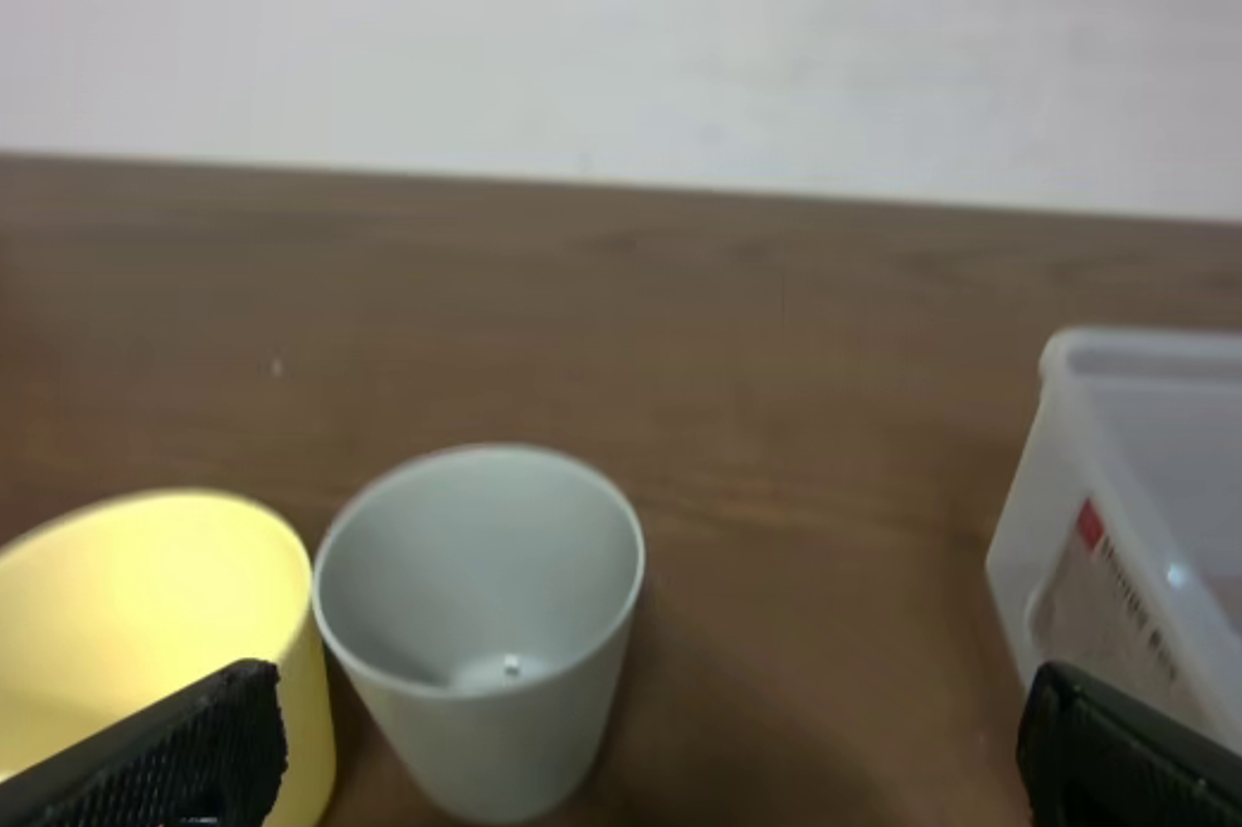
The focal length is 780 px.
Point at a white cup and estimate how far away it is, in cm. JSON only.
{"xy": [480, 551], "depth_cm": 23.4}
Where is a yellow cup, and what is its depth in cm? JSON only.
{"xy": [146, 592], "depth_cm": 20.3}
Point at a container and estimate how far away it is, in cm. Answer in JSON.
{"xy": [1233, 454], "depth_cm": 27.0}
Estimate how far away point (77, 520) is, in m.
0.193
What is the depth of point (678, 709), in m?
0.248
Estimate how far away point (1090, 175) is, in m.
0.543
